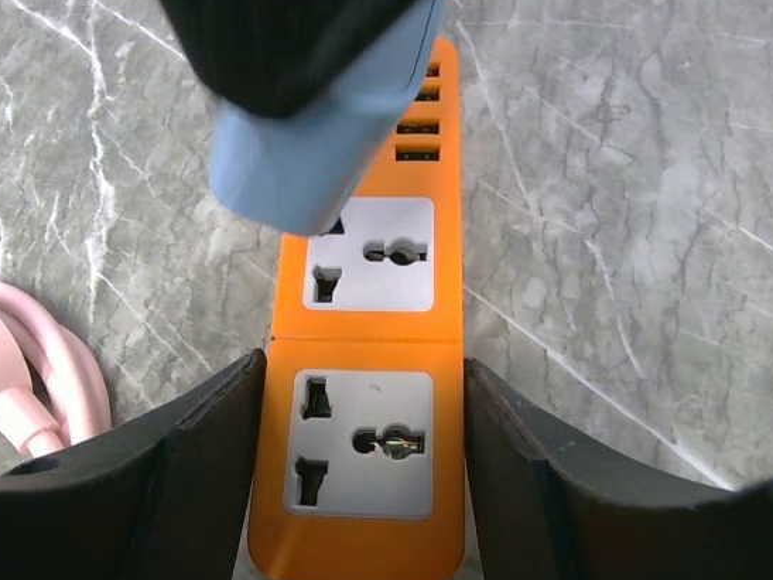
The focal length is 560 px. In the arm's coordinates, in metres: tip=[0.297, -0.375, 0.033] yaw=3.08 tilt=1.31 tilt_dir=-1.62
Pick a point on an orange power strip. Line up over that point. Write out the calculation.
Orange power strip: at (383, 541)
Where the gripper would land: (361, 369)
Error right in the image ~ 0.008 m
Error up in the image ~ -0.043 m
Image right, in the arm's axes = (cos(yaw), sin(yaw)) = (cos(3.08), sin(3.08)) = (-0.998, 0.062)
Image up, in the arm's axes = (-sin(yaw), cos(yaw)) = (-0.062, -0.998)
Move = error right * image right + error up * image up = 0.008 * (-0.998, 0.062) + (-0.043) * (-0.062, -0.998) = (-0.005, 0.043) m
Target = tip + move = (0.297, -0.375) + (-0.005, 0.043) = (0.292, -0.332) m
Length of the move = sqrt((-0.005)**2 + 0.043**2) = 0.043 m
Lined up before moving (within 0.02 m)? 0.043 >= 0.02, so no
